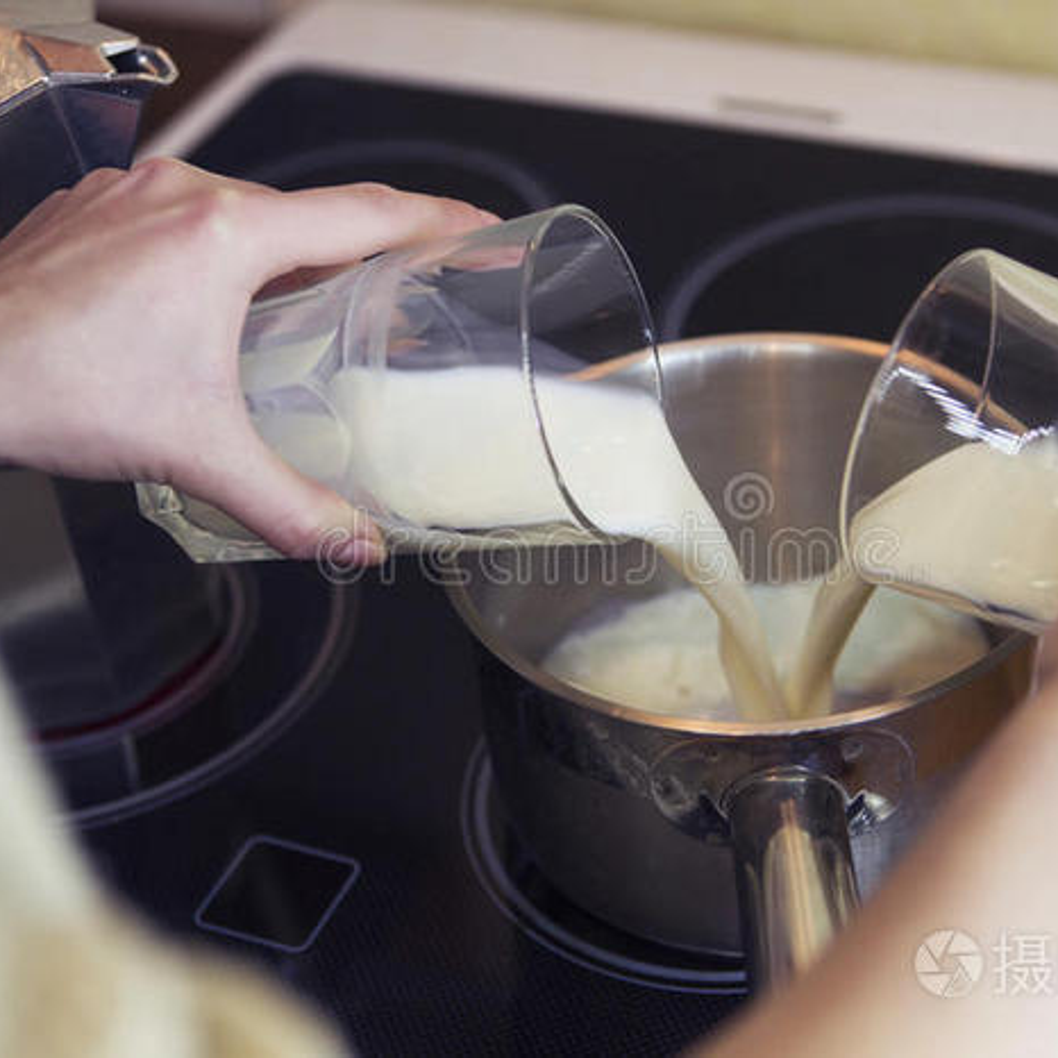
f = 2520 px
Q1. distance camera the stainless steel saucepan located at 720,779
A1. ~63.0 cm

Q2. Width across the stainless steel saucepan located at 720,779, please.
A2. ~16.3 cm

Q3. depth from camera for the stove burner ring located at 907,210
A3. ~96.1 cm

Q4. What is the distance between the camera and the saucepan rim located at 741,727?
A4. ~62.0 cm

